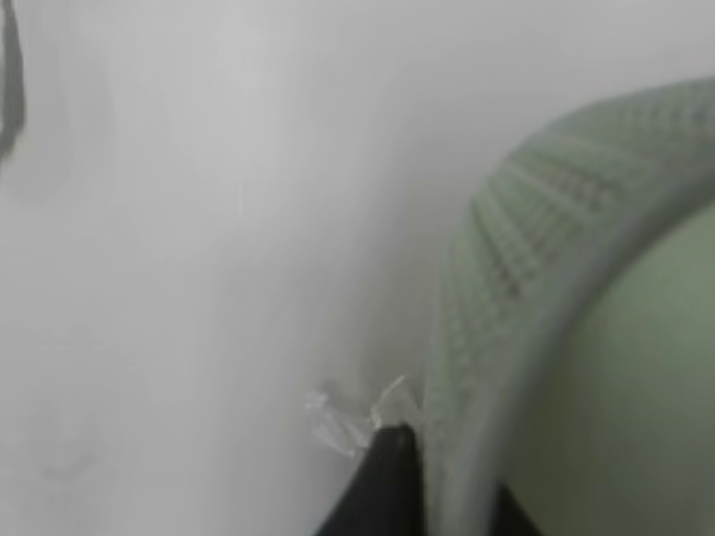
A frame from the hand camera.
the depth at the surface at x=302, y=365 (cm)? ~25 cm.
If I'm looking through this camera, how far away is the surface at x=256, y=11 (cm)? ~22 cm.
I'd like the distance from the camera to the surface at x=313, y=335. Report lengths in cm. ~24 cm.
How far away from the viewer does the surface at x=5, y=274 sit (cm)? ~24 cm.
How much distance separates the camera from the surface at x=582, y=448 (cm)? ~16 cm.
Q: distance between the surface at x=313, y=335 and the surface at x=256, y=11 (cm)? ~10 cm.
